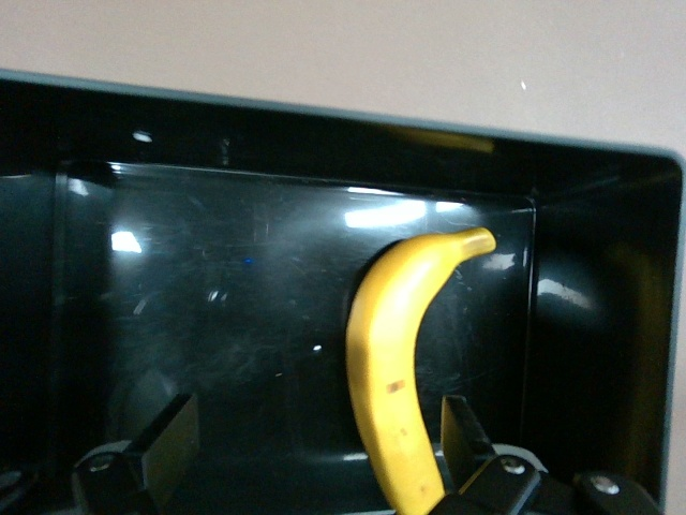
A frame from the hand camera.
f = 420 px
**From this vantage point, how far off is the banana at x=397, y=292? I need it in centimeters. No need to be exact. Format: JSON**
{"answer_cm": 23}

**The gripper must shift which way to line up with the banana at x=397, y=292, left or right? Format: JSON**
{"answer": "right"}

